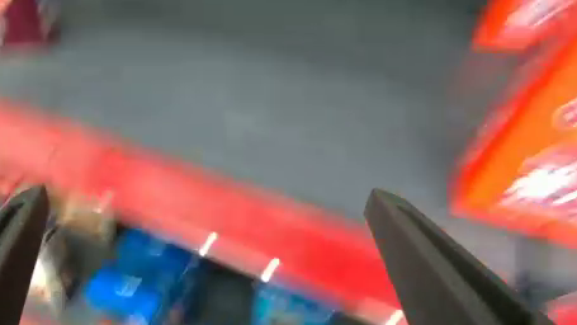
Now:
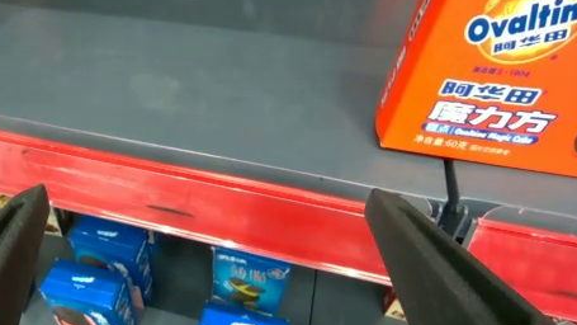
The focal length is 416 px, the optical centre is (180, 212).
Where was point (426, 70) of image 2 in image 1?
[515, 142]
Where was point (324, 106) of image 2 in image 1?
[398, 160]
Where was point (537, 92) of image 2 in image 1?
out of view
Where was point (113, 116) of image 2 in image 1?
[190, 141]
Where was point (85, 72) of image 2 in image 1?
[168, 97]
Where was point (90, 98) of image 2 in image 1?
[171, 121]
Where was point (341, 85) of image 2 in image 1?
[418, 142]
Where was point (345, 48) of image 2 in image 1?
[426, 106]
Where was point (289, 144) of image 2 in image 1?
[359, 193]
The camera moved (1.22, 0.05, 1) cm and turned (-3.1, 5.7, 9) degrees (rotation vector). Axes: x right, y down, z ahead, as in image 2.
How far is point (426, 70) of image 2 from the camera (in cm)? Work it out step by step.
Match in image 1: (515, 142)
Lens distortion: small
Corrected for the turn = (515, 142) rotated by (3.1, -5.7, -9) degrees = (440, 79)
Shift in x = 440 - 426 = 14 px
Pixels from centre = 440 - 180 = 260 px
Depth = (focal length · move right - pixels from centre · move ahead) / shift = (416 · 1.22 - 260 · 1) / 14 = (507.52 - 260) / 14 = 247.52 / 14 = 17.7 cm
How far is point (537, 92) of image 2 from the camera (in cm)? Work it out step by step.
Match in image 1: out of view, so can't triangulate
Depth ≈ 16.2 cm
